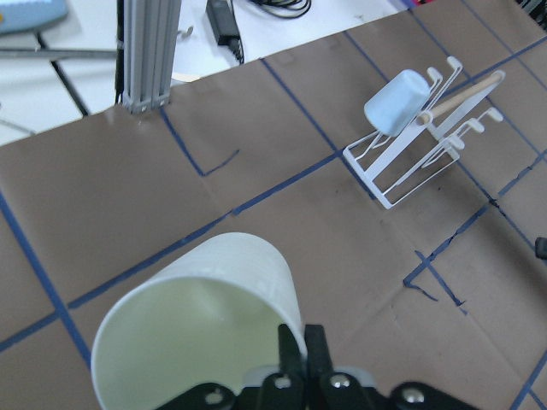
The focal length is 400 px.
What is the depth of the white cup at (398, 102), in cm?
60.0
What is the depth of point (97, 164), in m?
0.587
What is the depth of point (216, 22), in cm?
95.9
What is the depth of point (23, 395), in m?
0.421
